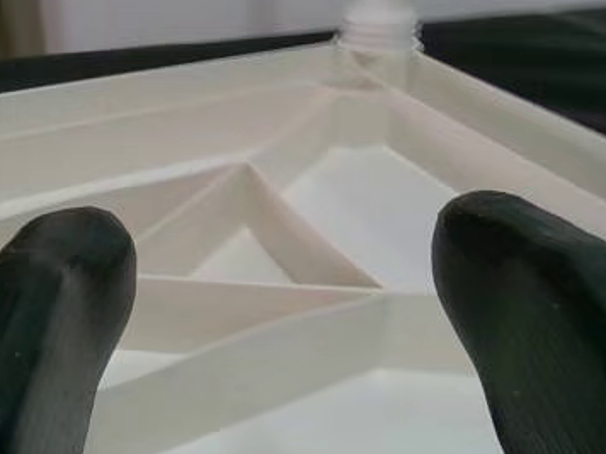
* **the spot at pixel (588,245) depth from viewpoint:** 8 cm
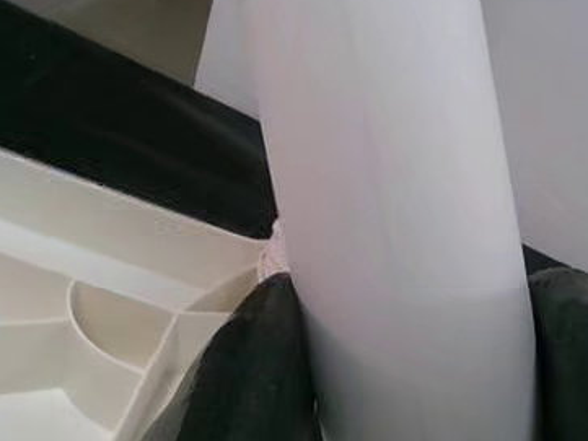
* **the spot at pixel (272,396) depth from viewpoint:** 7 cm
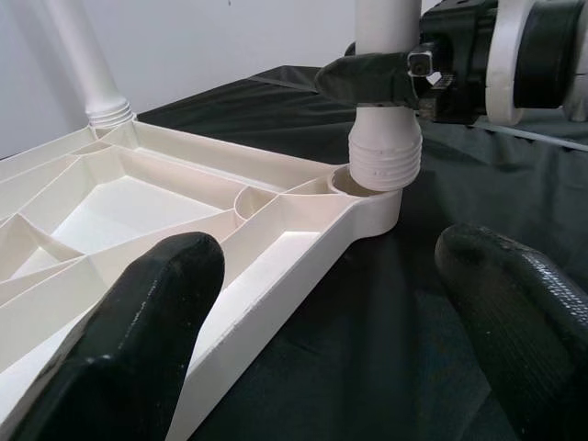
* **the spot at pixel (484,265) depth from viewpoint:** 8 cm
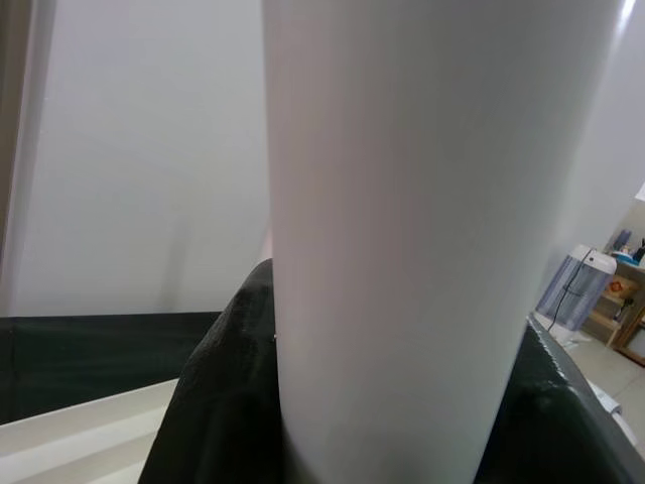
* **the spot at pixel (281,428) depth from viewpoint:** 6 cm
